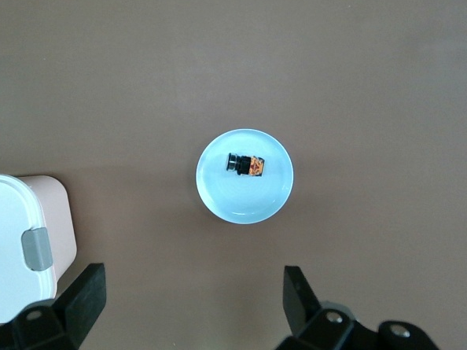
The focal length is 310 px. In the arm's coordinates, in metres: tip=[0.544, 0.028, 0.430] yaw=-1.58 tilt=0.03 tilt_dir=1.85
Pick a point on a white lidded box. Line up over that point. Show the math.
White lidded box: at (3, 241)
Spot straight below the gripper: (216, 165)
Error right in the image ≈ -0.322 m
Error up in the image ≈ -0.092 m
Image right, in the arm's axes = (cos(yaw), sin(yaw)) = (cos(-1.58), sin(-1.58)) = (-0.009, -1.000)
Image up, in the arm's axes = (-sin(yaw), cos(yaw)) = (1.000, -0.009)
Move = error right × image right + error up × image up = -0.322 × (-0.009, -1.000) + (-0.092) × (1.000, -0.009) = (-0.089, 0.323) m
Goal = tip + move = (0.544, 0.028) + (-0.089, 0.323) = (0.455, 0.351) m
Distance to move = √((-0.089)² + 0.323²) = 0.335 m
Already lined up (within 0.02 m)? 0.335 ≥ 0.02, so no
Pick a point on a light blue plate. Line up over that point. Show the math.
Light blue plate: at (244, 200)
Spot straight below the gripper: (216, 165)
Error right in the image ≈ 0.054 m
Error up in the image ≈ -0.072 m
Image right, in the arm's axes = (cos(yaw), sin(yaw)) = (cos(-1.58), sin(-1.58)) = (-0.009, -1.000)
Image up, in the arm's axes = (-sin(yaw), cos(yaw)) = (1.000, -0.009)
Move = error right × image right + error up × image up = 0.054 × (-0.009, -1.000) + (-0.072) × (1.000, -0.009) = (-0.072, -0.053) m
Goal = tip + move = (0.544, 0.028) + (-0.072, -0.053) = (0.472, -0.025) m
Distance to move = √((-0.072)² + (-0.053)²) = 0.089 m
Already lined up (within 0.02 m)? 0.089 ≥ 0.02, so no
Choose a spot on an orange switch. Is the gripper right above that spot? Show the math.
Orange switch: at (247, 163)
Spot straight below the gripper: (216, 165)
Error right in the image ≈ 0.057 m
Error up in the image ≈ 0.006 m
Image right, in the arm's axes = (cos(yaw), sin(yaw)) = (cos(-1.58), sin(-1.58)) = (-0.009, -1.000)
Image up, in the arm's axes = (-sin(yaw), cos(yaw)) = (1.000, -0.009)
Move = error right × image right + error up × image up = 0.057 × (-0.009, -1.000) + 0.006 × (1.000, -0.009) = (0.005, -0.057) m
Goal = tip + move = (0.544, 0.028) + (0.005, -0.057) = (0.549, -0.029) m
Distance to move = √(0.005² + (-0.057)²) = 0.057 m
Lined up (within 0.02 m)? 0.057 ≥ 0.02, so no
